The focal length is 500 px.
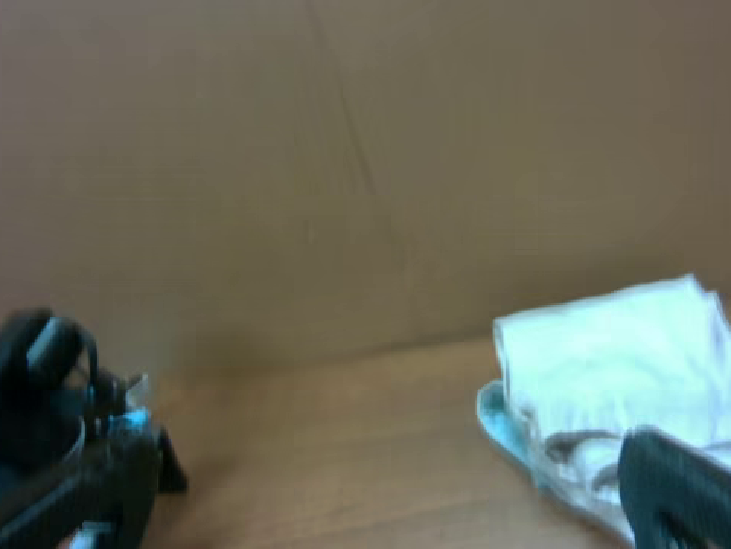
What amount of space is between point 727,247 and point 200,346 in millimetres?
778

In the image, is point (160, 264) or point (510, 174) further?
point (160, 264)

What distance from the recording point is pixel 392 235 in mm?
649

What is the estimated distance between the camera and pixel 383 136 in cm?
56.4

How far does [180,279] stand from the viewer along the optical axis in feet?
2.369

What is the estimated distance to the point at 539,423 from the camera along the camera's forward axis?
47.2cm

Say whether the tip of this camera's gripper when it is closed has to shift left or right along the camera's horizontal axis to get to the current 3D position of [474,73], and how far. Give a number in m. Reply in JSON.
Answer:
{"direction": "right", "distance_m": 0.111}

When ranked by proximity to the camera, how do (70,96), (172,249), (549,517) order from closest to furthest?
(549,517) → (70,96) → (172,249)

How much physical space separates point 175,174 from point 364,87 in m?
0.257

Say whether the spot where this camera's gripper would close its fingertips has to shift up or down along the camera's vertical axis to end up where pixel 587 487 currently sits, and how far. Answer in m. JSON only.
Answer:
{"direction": "down", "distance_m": 0.158}

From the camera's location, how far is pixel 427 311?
0.728 meters

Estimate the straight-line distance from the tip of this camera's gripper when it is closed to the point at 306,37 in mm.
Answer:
495

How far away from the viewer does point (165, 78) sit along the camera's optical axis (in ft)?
1.763

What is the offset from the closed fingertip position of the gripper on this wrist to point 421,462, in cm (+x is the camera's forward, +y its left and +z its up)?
(51.0, -6.5, -19.7)

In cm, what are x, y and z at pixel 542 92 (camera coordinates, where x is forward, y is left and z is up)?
(51.9, -19.1, 19.5)

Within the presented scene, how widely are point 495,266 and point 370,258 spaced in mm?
170

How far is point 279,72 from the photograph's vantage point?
526mm

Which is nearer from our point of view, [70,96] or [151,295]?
[70,96]

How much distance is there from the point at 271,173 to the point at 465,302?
324 mm

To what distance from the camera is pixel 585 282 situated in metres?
0.671

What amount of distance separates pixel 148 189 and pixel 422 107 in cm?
35.5

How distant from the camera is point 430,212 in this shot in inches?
24.53

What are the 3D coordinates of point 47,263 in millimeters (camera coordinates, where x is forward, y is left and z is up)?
(719, 452, 16)

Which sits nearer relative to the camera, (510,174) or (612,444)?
(612,444)

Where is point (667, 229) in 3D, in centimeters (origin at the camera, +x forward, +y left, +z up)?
(61.0, -38.6, 5.7)

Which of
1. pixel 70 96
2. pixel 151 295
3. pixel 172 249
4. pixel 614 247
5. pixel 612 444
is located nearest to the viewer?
pixel 612 444

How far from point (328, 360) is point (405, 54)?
1.593 ft
